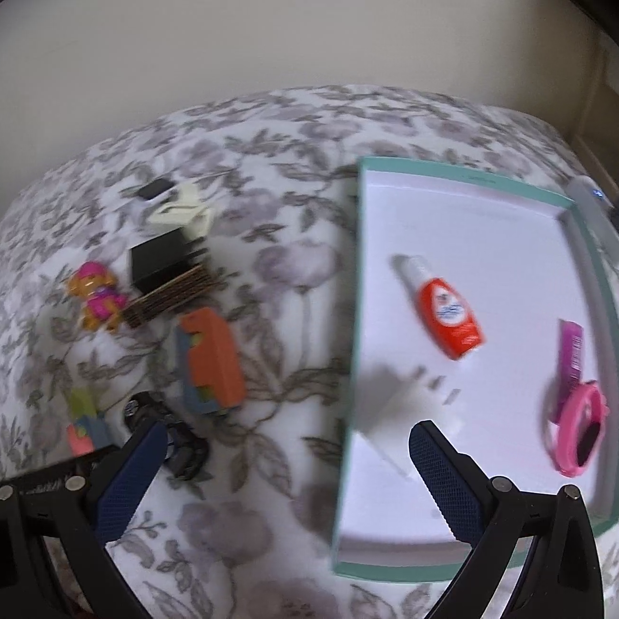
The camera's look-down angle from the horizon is 64°.
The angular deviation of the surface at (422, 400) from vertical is 88°.
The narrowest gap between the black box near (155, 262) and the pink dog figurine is 0.021 m.
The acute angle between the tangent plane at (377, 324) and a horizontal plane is 1°.
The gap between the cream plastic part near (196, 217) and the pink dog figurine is 0.058 m.
